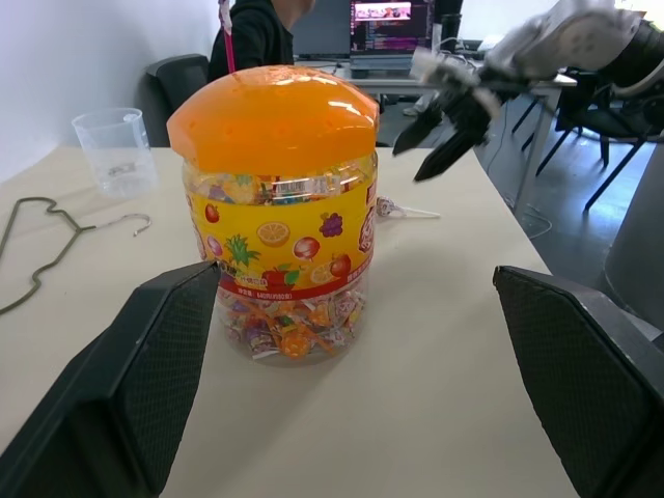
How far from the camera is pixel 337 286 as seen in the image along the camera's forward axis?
0.966 ft

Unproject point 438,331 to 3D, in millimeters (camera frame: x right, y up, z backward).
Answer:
(91, -69, -347)

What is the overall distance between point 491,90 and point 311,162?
0.770ft

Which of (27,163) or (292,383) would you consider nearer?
(292,383)

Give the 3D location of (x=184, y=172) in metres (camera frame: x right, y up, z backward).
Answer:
(-0.102, 0.054, -0.282)

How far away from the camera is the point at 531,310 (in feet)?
0.275

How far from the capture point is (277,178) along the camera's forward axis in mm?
248

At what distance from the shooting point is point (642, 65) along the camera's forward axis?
356 millimetres

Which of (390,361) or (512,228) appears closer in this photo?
(390,361)

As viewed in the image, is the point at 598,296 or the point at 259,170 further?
the point at 259,170

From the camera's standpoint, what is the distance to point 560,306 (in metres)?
0.074

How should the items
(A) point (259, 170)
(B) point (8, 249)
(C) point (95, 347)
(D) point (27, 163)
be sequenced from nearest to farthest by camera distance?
(C) point (95, 347), (A) point (259, 170), (B) point (8, 249), (D) point (27, 163)

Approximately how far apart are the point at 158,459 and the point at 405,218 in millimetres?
460

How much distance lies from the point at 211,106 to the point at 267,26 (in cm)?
89.1

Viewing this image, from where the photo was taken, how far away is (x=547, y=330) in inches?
3.08

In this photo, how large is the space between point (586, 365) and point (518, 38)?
0.395 metres

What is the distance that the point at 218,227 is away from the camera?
0.279 meters

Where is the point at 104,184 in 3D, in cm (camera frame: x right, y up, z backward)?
(-32.5, 9.5, -57.9)

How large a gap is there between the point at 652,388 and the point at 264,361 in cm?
29.1

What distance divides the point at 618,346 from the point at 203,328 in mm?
76

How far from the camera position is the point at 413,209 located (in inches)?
20.58

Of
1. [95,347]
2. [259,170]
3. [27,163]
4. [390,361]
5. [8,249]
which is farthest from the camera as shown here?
[27,163]

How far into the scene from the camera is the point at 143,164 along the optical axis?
59.9 centimetres
